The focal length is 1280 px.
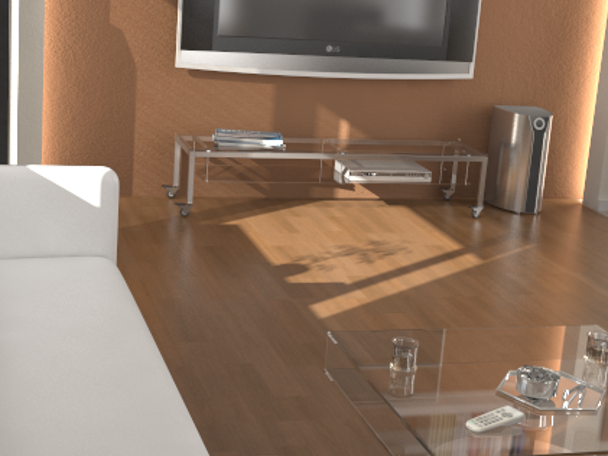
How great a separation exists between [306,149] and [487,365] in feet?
9.39

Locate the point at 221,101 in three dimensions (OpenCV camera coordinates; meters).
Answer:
(-0.42, -0.64, 6.56)

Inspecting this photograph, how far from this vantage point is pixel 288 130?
6.70 meters

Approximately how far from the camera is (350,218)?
6430 mm

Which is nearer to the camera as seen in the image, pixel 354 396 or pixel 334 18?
pixel 354 396

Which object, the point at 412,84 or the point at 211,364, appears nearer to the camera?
the point at 211,364

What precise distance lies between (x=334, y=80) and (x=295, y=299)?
1.94 metres

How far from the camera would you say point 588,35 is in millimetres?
7021

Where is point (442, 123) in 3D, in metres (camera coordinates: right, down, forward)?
(0.75, -0.57, 6.92)

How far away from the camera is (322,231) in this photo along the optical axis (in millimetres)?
6140

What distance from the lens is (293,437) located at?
377 cm

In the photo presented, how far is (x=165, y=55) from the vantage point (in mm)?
6418

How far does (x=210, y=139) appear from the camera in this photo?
252 inches

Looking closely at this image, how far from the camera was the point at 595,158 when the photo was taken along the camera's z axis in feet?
23.1

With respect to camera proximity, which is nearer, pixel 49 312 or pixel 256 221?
pixel 49 312

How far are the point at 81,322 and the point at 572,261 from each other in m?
3.08

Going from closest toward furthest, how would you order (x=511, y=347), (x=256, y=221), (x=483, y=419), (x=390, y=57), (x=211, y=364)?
1. (x=483, y=419)
2. (x=511, y=347)
3. (x=211, y=364)
4. (x=256, y=221)
5. (x=390, y=57)

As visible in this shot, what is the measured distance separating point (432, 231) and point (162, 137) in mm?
1450

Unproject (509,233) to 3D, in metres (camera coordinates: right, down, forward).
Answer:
(1.03, 0.03, 6.38)

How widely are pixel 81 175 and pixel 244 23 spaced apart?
2.52 metres

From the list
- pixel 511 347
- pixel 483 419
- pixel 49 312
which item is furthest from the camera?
pixel 511 347

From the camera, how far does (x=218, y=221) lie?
243 inches

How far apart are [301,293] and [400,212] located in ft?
5.26
